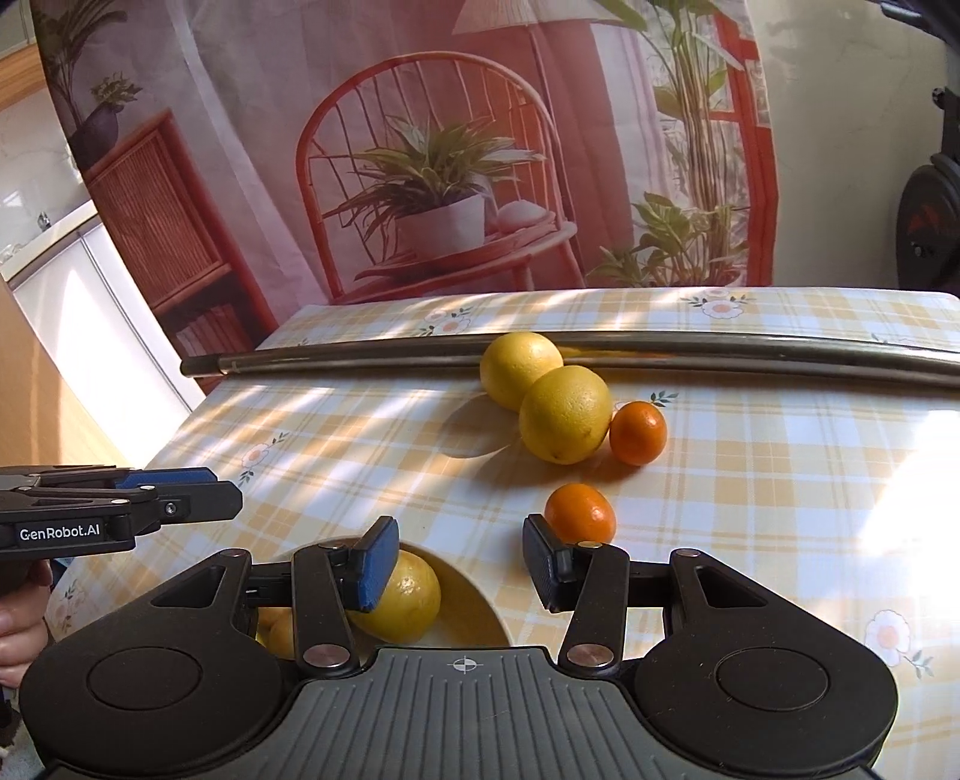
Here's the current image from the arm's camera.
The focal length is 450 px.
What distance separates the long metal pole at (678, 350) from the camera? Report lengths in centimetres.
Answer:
About 28.3 cm.
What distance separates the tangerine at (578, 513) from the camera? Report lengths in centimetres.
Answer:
About 20.6 cm.
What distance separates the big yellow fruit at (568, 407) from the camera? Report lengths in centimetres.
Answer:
About 23.9 cm.
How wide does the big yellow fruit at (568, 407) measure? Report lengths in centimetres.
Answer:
5.1 cm or so.
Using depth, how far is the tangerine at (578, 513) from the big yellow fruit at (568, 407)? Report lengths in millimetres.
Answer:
Close to 61 mm.
